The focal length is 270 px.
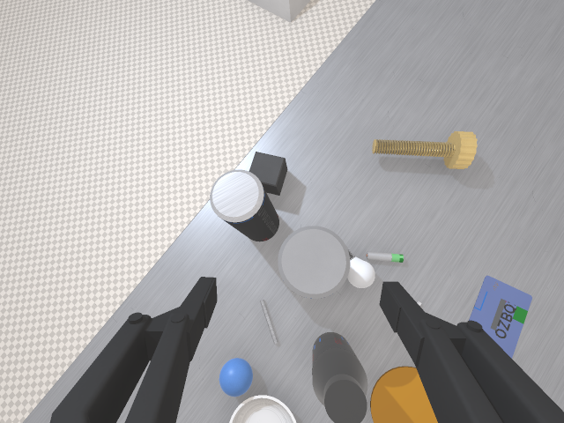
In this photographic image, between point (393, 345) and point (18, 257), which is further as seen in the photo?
point (18, 257)

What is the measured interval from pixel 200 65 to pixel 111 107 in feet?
1.91

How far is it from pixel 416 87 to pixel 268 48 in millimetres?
1449

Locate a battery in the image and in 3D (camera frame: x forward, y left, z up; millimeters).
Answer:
(384, 256), at (348, -131, -58)

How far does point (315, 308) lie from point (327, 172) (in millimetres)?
188

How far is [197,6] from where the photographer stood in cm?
175.5

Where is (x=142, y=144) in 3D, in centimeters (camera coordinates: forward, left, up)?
(153.8, 78.5, 37.9)

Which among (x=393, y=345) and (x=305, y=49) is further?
(x=305, y=49)

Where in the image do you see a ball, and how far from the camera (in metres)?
(235, 377), 0.306 metres

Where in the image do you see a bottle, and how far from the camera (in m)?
(338, 379), 0.201 m

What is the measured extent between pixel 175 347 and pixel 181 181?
1470mm

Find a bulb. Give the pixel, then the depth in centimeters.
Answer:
[360, 272], 32.4 centimeters

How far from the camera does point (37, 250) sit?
56.78 inches

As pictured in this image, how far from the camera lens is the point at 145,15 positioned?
1785mm

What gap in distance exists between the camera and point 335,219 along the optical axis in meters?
0.38

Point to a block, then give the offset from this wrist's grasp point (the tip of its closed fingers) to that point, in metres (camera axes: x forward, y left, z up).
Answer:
(270,171), offset (0.229, 0.024, 0.091)

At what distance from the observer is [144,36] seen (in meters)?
1.74

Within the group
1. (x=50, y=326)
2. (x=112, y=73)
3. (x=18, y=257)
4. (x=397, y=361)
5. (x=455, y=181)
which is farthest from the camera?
(x=112, y=73)

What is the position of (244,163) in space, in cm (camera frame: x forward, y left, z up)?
(41.4, 5.7, 7.3)

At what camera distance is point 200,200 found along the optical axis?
1.41 metres

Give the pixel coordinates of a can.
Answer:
(314, 262)

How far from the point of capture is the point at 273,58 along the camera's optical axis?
1.59m

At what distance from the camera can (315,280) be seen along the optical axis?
0.795 feet
